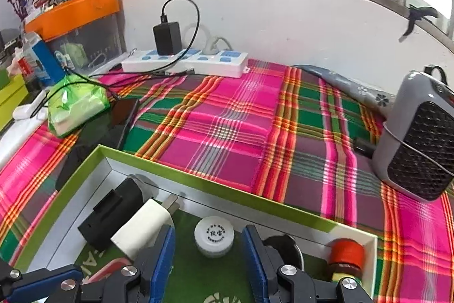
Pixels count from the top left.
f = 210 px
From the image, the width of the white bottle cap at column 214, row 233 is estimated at 1 inch.
